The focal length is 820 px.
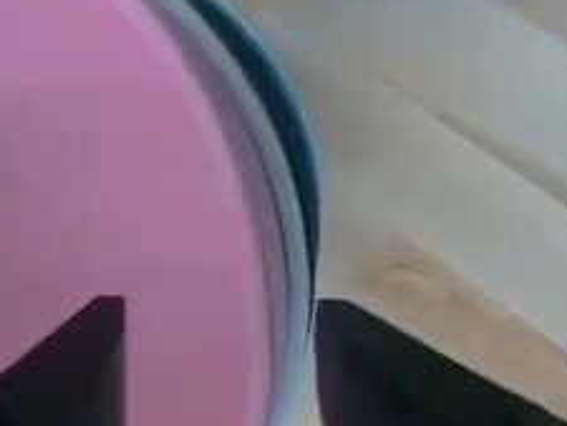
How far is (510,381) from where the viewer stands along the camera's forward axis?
336 millimetres

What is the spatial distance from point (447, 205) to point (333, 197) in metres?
0.042

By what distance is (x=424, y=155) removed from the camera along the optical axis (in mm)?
323

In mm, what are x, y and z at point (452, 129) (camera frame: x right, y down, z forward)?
(61, -31, 321)

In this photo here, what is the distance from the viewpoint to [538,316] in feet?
1.087

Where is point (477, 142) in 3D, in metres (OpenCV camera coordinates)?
(0.071, -0.027, 0.321)

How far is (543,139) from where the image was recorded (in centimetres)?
32.0

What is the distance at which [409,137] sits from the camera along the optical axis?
322mm

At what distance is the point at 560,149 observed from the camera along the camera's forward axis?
1.050 feet

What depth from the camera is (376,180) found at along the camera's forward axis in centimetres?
32.5

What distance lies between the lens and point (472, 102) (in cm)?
31.9

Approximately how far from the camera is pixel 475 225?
0.326 meters

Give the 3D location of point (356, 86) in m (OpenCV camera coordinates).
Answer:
(0.026, -0.048, 0.319)
